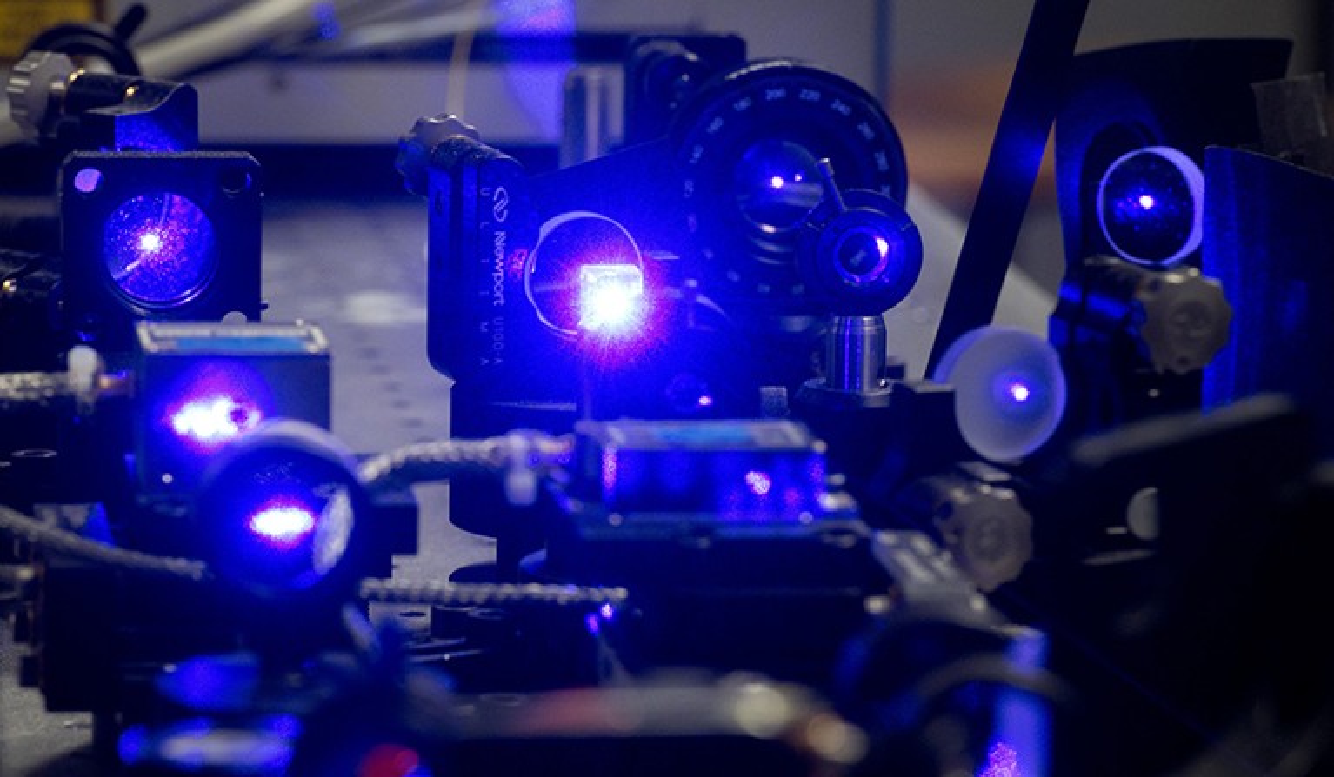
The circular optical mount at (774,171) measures 52 mm across.
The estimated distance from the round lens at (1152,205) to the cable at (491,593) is 194 mm.
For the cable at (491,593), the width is 4 mm.
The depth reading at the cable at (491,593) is 541 mm.
